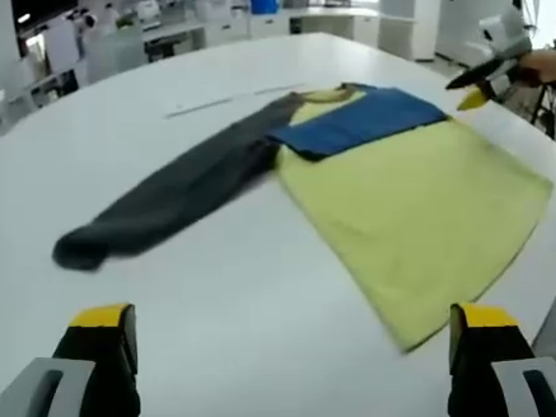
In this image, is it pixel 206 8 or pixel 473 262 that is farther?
pixel 206 8

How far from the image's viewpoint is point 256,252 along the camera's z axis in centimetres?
23.4

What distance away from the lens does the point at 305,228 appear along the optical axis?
249 millimetres

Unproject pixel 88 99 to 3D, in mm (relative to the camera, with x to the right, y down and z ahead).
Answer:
(-580, -317, 621)

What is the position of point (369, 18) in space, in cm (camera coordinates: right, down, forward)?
(102.4, -215.2, 238.6)

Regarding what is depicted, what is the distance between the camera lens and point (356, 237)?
0.237m

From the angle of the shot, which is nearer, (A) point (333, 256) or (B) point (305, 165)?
(A) point (333, 256)

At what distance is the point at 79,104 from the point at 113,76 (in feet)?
0.764

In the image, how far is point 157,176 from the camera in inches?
12.39

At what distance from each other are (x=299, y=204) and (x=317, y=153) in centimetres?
8.5

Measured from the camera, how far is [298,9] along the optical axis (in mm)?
2584

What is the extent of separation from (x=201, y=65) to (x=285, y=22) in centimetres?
194.6

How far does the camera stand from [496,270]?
19.1 centimetres

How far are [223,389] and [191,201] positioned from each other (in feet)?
0.620

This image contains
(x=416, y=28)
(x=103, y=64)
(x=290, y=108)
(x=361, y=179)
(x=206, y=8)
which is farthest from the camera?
(x=416, y=28)

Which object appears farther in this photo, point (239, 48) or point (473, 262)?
point (239, 48)

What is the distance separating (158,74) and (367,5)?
550.0 centimetres

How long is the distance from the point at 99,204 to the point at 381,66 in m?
0.722

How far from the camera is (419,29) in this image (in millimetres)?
3068

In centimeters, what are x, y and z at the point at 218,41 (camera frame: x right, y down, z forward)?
(-53.4, -142.8, 197.0)

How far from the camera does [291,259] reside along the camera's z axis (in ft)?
0.741

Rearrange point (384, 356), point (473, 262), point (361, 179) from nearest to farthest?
point (384, 356)
point (473, 262)
point (361, 179)

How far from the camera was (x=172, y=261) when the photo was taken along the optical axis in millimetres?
229
